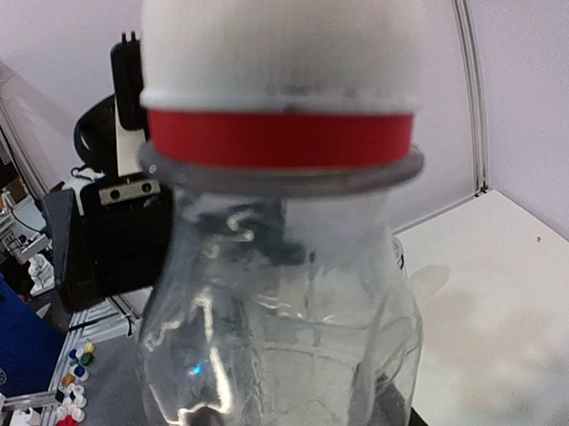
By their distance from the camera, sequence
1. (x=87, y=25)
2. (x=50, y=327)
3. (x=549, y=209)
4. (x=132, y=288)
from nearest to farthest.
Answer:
(x=132, y=288) → (x=87, y=25) → (x=549, y=209) → (x=50, y=327)

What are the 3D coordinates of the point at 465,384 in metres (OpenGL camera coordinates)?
(0.274, -0.262, -0.395)

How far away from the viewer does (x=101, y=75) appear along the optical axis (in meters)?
0.53

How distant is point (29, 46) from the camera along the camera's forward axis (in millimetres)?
458

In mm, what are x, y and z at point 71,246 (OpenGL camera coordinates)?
(-88, -14, -114)

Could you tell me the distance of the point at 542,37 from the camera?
0.40 metres

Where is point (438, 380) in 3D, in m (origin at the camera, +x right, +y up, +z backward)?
(0.239, -0.262, -0.421)

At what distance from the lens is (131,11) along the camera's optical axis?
0.48m

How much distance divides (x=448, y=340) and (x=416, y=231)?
0.31m

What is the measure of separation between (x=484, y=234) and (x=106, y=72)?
2.823 feet

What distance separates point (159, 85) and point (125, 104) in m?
0.02

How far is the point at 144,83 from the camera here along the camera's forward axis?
168 millimetres

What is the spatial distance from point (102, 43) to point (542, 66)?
0.84 m

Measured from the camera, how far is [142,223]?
0.588ft

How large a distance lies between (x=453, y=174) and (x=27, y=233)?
1.15 metres

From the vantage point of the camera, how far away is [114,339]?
752mm

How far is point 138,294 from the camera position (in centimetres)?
76.9

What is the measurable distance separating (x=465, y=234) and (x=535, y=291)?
0.719 ft

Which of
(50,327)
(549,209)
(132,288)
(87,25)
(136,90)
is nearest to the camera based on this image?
(136,90)

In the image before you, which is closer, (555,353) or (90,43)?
(555,353)

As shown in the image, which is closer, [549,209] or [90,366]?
[549,209]

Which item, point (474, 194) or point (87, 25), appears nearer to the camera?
point (87, 25)

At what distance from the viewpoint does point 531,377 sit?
1.147ft
